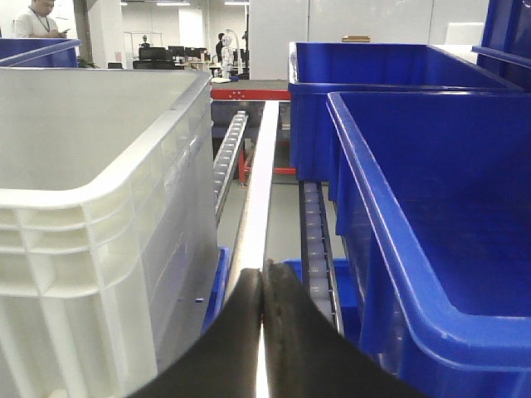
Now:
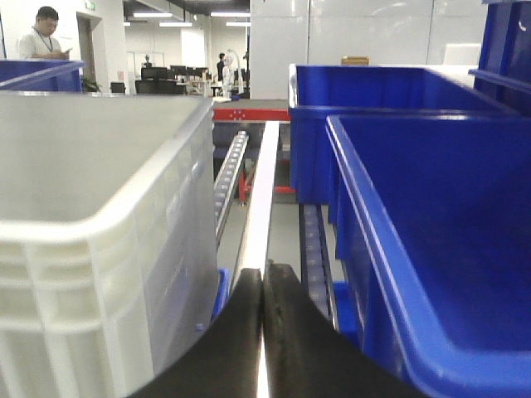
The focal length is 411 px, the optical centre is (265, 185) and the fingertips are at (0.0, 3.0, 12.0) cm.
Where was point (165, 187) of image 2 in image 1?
[162, 158]
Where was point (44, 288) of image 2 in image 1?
[39, 254]
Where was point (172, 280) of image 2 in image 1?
[172, 256]
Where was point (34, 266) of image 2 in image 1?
[28, 232]
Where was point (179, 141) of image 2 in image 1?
[176, 113]
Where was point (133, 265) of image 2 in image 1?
[131, 235]
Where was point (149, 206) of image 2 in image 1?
[146, 175]
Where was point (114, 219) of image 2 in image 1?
[109, 186]
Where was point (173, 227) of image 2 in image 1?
[171, 200]
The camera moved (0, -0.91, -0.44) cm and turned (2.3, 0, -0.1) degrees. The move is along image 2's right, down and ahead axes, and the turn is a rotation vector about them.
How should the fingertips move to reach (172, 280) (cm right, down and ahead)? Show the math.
In image 1: (172, 256)
Lens distortion: small
Corrected for the turn = (172, 256) rotated by (-2.3, 0, 0.1) degrees = (171, 273)
Disparity in y = 273 - 280 = -7 px, too small to triangulate
Depth ~ 29.3 cm
Right of the camera = (x - centre x) * depth / focal length = (172 - 265) * 29.3 / 411 = -6.6 cm
Down from the camera = (y - centre y) * depth / focal length = (280 - 185) * 29.3 / 411 = 6.8 cm
From the fingertips = (right, down, depth) - fingertips = (-6.6, 6.8, 29.3) - (0.0, 3.0, 12.0) = (-6.6, 3.8, 17.3) cm
Between the fingers? no
